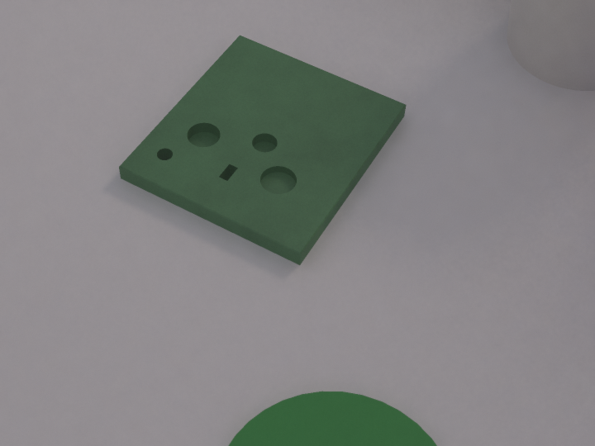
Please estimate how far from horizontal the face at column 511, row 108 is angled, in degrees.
approximately 0 degrees

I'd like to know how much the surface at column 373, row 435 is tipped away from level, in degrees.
approximately 0 degrees

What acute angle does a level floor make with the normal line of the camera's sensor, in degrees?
approximately 52 degrees

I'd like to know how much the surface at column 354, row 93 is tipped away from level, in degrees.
approximately 0 degrees

